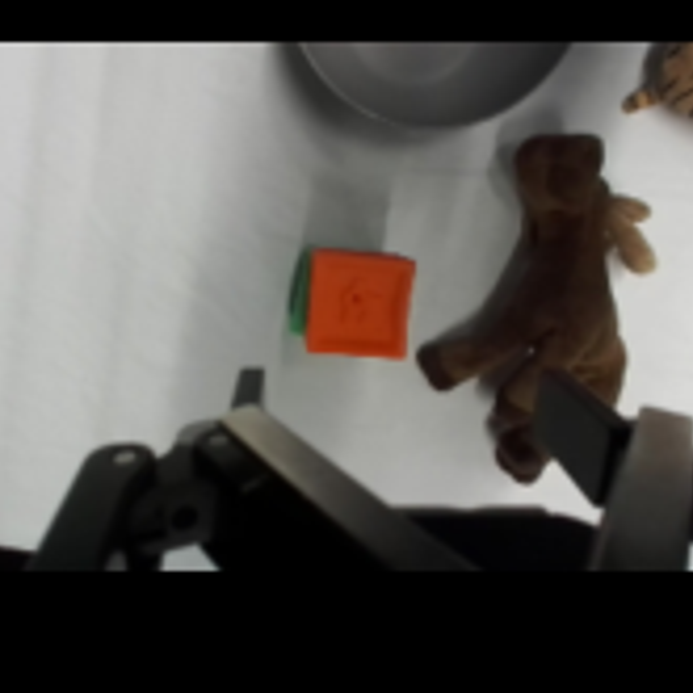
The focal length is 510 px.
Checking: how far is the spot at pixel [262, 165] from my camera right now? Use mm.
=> 341 mm
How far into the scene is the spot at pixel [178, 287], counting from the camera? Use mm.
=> 356 mm
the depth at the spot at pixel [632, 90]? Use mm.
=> 353 mm
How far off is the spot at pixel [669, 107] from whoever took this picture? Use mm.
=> 345 mm
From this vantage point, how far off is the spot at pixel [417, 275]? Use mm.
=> 371 mm
